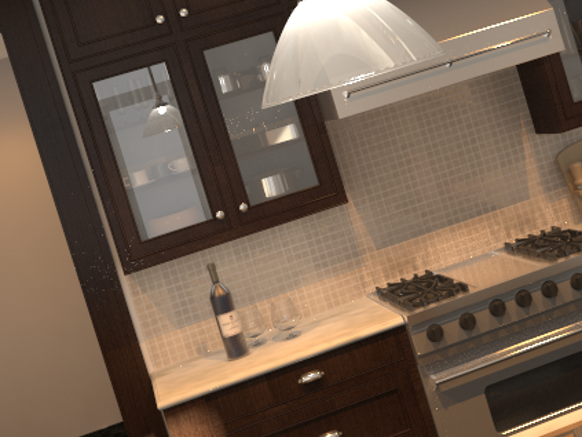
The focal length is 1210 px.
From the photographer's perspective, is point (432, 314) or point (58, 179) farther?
point (58, 179)

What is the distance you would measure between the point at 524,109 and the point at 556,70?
335 millimetres

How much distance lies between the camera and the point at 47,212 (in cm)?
839

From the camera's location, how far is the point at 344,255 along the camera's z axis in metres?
5.10

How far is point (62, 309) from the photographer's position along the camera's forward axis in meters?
8.44

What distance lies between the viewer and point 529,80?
16.6 ft

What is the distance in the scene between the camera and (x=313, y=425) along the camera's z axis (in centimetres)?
451

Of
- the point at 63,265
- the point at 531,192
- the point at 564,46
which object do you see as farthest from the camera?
the point at 63,265

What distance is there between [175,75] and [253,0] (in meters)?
0.42

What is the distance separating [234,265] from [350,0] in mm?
3191

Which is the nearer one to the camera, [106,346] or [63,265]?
[106,346]

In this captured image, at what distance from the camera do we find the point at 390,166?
5.11 m

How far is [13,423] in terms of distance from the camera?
332 inches

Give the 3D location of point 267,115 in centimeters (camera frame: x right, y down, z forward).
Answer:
(-9, -40, 472)

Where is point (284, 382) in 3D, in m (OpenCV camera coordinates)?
(-0.02, 0.59, 4.48)

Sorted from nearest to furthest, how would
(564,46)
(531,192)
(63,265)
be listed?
(564,46) < (531,192) < (63,265)

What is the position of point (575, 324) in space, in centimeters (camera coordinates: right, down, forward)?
(109, 40, 462)

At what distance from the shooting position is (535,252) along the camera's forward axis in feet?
15.7

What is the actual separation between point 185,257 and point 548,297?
1.47 m

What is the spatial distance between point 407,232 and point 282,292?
1.92 feet

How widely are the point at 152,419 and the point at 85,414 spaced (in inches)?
143

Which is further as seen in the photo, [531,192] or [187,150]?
[531,192]

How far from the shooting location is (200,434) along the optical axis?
4.43 meters
